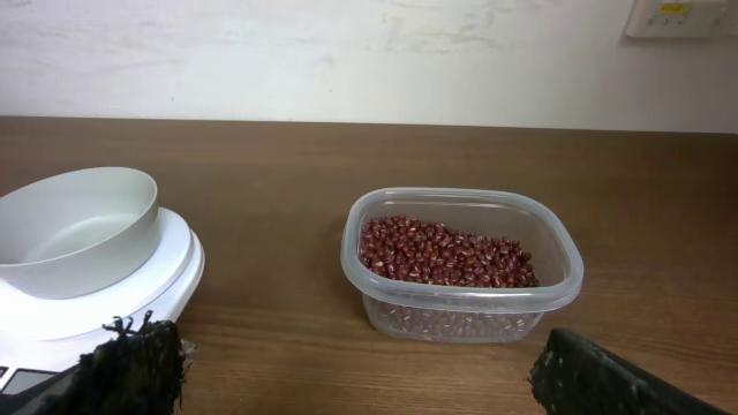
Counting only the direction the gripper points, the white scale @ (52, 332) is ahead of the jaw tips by 11.8 centimetres.
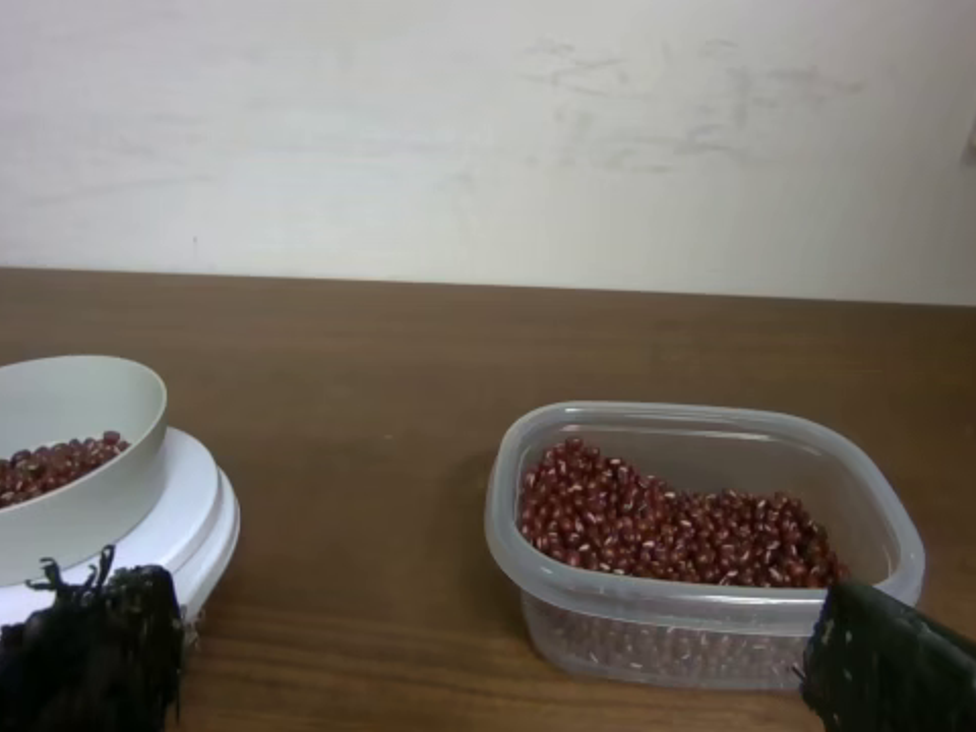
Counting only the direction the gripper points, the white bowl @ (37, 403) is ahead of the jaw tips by 21.4 centimetres.
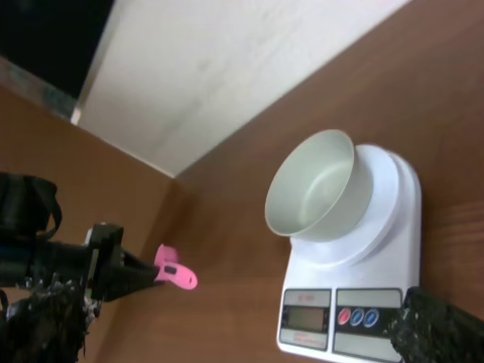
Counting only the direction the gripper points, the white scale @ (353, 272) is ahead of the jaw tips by 16.9 centimetres.
